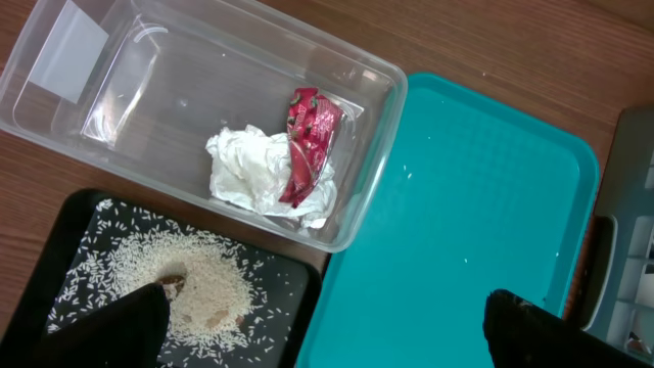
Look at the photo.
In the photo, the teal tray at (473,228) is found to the right of the gripper.
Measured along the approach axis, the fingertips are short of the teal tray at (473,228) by 28.2cm.
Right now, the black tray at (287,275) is 30.0cm from the gripper tips.
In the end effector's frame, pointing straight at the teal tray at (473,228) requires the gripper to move down.
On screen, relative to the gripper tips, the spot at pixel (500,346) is lower.
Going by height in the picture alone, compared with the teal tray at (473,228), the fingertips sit lower.
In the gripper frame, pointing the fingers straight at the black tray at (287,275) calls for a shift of 4.6cm left and 19.0cm down.
